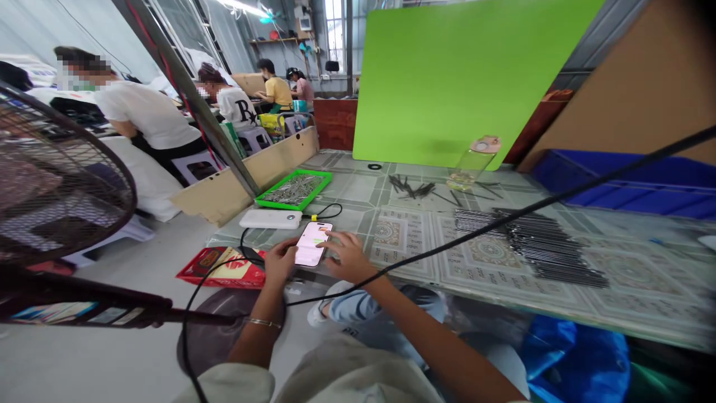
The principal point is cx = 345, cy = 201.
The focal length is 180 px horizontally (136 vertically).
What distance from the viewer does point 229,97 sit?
5.660 ft

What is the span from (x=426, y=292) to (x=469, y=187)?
49.8 cm

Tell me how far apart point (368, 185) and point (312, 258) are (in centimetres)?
38.6

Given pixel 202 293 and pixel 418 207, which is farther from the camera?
pixel 202 293

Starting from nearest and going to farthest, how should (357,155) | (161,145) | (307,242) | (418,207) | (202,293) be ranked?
(307,242), (418,207), (357,155), (202,293), (161,145)

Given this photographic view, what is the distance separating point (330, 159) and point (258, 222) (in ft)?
1.77

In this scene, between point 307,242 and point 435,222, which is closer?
point 307,242

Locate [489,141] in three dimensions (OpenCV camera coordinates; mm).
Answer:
(388, -217, 474)

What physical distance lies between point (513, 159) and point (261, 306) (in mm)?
1018

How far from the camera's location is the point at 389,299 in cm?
28.0

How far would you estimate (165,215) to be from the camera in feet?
5.19

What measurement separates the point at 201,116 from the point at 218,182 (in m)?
0.19

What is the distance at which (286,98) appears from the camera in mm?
2501

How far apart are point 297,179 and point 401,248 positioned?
0.46 meters

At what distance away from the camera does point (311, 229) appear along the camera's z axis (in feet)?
1.49

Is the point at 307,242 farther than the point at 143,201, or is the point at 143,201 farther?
the point at 143,201

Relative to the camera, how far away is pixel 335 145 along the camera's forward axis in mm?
897

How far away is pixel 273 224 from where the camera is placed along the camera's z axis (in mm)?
458

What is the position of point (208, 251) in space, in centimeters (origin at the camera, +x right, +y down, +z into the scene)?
(-88.3, 41.9, 112.4)

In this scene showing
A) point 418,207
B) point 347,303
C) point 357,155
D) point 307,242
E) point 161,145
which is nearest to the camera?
point 307,242

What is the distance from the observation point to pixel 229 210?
1.623ft

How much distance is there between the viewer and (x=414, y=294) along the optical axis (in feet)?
1.81

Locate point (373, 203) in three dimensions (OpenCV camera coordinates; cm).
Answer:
(8.6, 0.5, 55.0)
